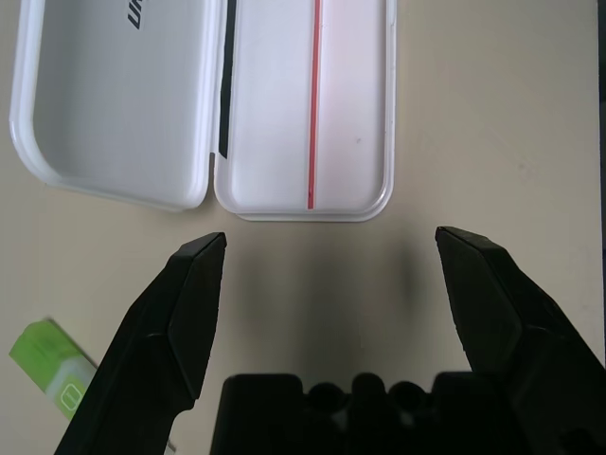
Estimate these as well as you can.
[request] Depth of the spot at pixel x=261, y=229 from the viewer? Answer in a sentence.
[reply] That's 0.186 metres.
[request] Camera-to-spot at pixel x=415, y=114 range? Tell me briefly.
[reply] 0.177 metres, roughly.
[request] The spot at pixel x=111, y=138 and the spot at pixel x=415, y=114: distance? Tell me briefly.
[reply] approx 0.132 metres
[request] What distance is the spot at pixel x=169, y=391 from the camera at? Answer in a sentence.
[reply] That's 0.084 metres.
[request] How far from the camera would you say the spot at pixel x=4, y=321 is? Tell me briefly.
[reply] Somewhere near 0.215 metres.
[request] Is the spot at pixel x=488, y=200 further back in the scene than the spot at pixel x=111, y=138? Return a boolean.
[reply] true
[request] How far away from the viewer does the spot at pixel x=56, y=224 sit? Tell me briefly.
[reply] Roughly 0.215 metres from the viewpoint.
